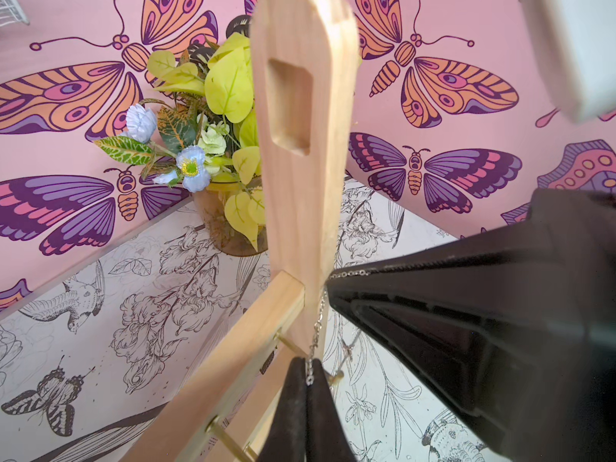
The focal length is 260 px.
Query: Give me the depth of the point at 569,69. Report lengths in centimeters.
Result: 4.6 cm
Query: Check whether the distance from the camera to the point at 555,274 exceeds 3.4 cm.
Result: yes
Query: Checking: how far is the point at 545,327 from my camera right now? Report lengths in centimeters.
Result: 6.2 cm
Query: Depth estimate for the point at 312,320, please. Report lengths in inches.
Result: 5.4 in
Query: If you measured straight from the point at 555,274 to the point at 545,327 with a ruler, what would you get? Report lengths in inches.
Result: 0.7 in
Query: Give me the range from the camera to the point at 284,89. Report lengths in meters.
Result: 0.070 m
